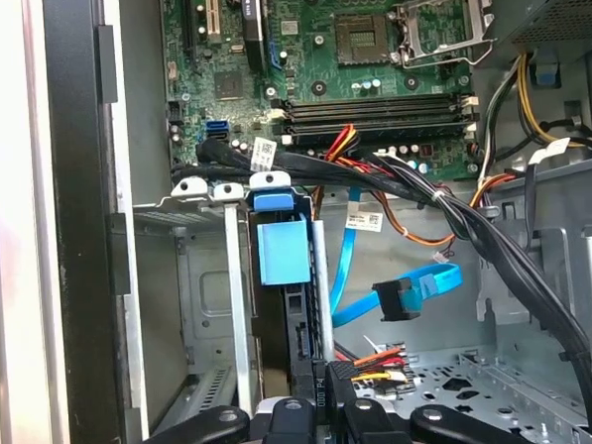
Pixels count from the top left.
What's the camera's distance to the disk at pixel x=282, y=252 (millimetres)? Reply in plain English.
It's 167 mm away.
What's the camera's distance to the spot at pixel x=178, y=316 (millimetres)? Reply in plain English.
It's 304 mm away.
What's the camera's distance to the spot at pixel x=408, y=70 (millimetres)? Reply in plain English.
It's 319 mm away.
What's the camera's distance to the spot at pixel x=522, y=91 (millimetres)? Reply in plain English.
It's 299 mm away.
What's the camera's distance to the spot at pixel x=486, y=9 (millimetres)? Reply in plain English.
It's 296 mm away.
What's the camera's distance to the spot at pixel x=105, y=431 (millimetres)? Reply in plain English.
It's 144 mm away.
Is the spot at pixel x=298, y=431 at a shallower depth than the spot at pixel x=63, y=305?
yes
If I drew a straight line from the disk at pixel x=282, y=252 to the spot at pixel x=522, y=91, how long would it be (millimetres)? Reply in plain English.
That's roughly 249 mm.
